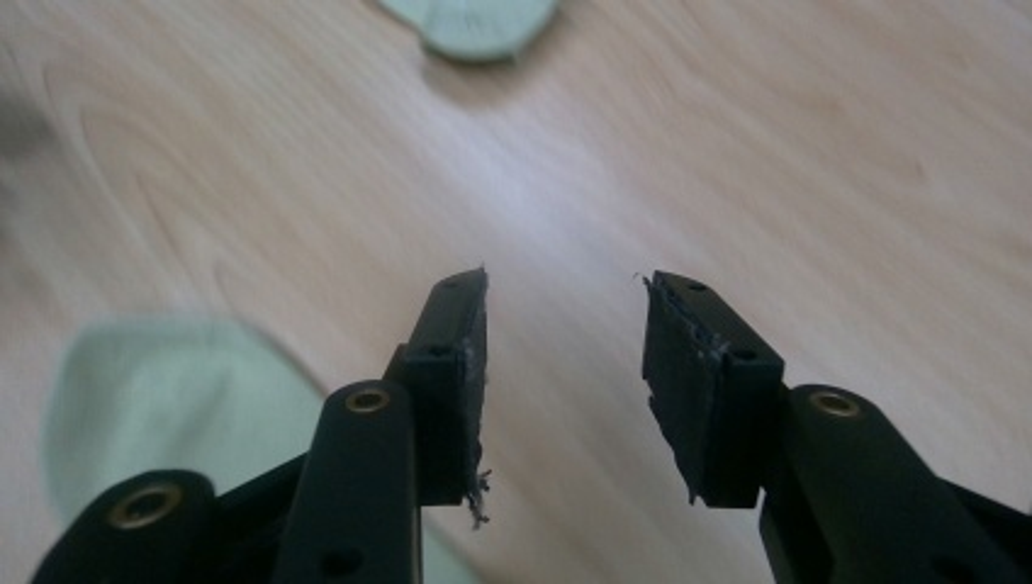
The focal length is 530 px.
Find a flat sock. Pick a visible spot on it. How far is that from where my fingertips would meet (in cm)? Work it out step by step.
Where the fingertips would meet: at (556, 322), depth ≈ 11.2 cm
Flat sock: at (171, 390), depth ≈ 16.9 cm
Forward = object depth - fingertip depth = 16.9 - 11.2 = 5.7 cm
Right of the fingertips ≈ -11.9 cm
Down from the fingertips ≈ 2.5 cm
Total distance = sqrt(forward^2 + right^2 + down^2) = sqrt(5.7^2 + (-11.9)^2 + 2.5^2) = 13.4 cm
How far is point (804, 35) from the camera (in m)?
0.23
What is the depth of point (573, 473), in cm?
17.1
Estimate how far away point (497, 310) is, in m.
0.19
